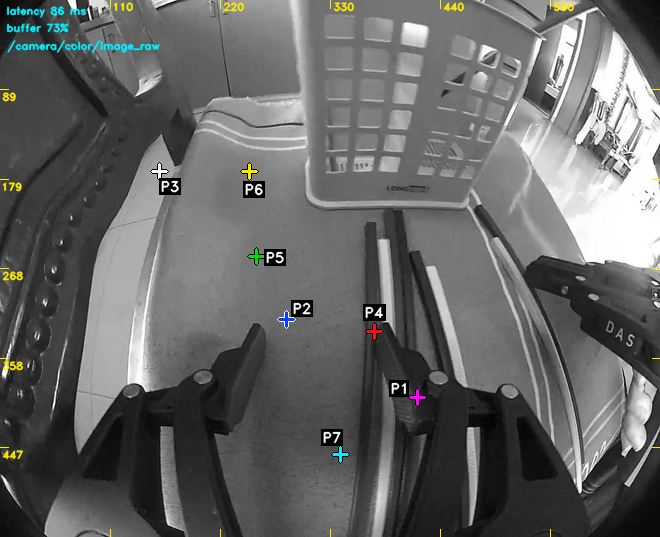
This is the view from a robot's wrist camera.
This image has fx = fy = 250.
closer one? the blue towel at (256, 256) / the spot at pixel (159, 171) the blue towel at (256, 256)
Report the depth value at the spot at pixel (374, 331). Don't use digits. thirteen centimetres
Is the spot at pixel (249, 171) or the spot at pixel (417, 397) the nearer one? the spot at pixel (417, 397)
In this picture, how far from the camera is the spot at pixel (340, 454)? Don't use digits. nine centimetres
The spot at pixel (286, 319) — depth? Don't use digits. thirteen centimetres
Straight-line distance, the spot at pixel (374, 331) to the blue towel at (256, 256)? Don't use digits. eight centimetres
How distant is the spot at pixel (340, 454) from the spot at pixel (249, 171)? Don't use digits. twenty centimetres
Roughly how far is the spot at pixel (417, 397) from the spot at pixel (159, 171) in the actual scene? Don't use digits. one hundred eighteen centimetres
